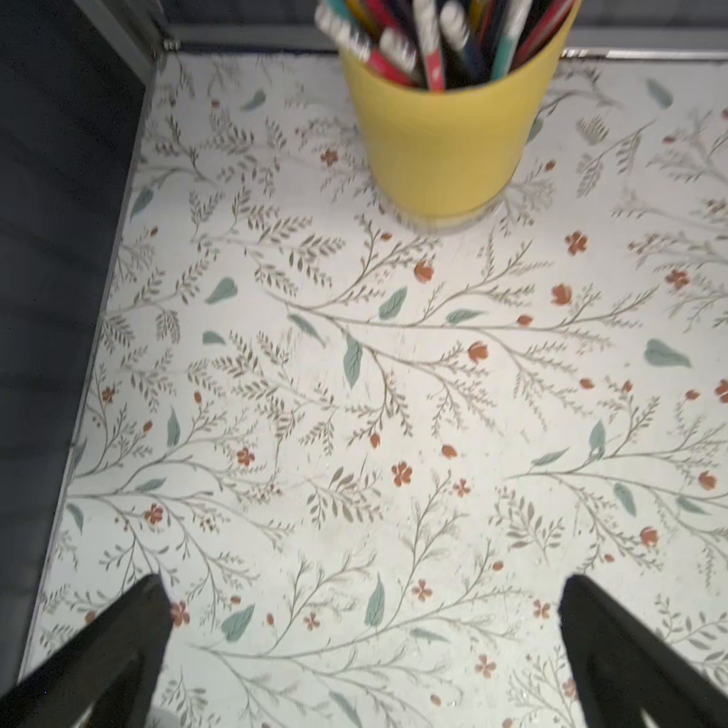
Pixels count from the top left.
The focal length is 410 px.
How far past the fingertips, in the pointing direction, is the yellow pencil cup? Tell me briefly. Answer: 166 mm along the approach axis.
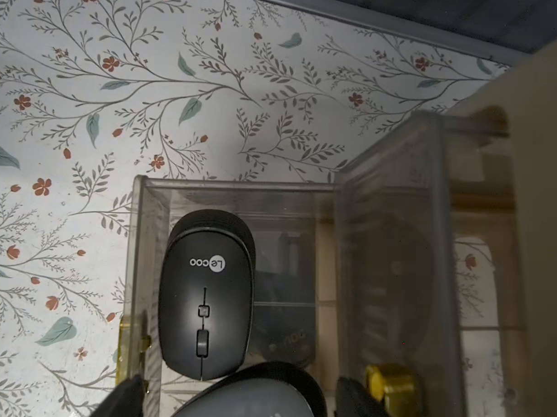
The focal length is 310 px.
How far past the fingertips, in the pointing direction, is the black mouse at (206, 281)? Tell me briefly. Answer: 68 mm along the approach axis.
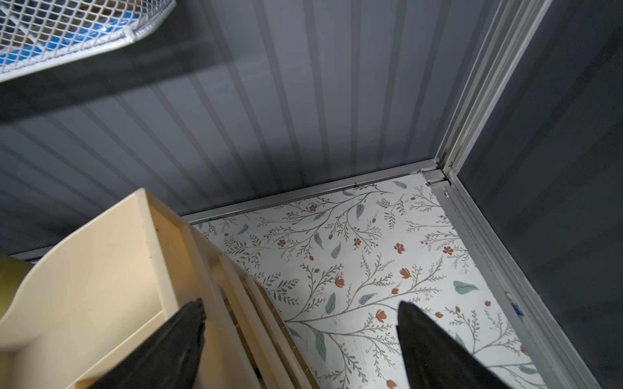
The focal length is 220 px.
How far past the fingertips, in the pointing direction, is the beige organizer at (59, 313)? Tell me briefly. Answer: 46 mm along the approach axis.
